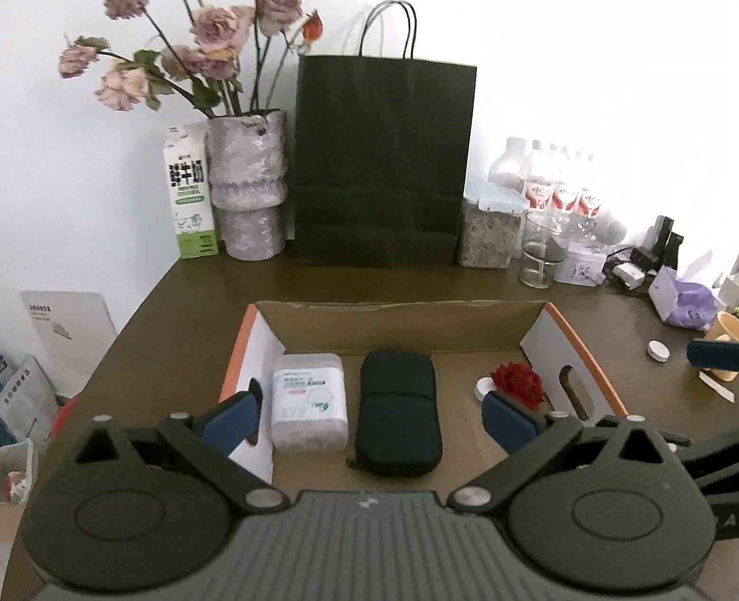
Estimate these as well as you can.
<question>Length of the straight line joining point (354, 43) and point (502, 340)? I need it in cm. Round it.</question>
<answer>Approximately 51 centimeters.</answer>
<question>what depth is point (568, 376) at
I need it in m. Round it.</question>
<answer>Its depth is about 0.32 meters.</answer>
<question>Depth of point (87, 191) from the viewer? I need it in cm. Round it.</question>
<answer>It's 59 centimeters away.</answer>
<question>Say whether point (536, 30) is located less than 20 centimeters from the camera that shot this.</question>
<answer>No.</answer>
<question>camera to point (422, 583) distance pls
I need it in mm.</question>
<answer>Somewhere near 38 millimeters.</answer>
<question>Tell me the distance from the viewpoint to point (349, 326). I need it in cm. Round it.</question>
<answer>Roughly 37 centimeters.</answer>
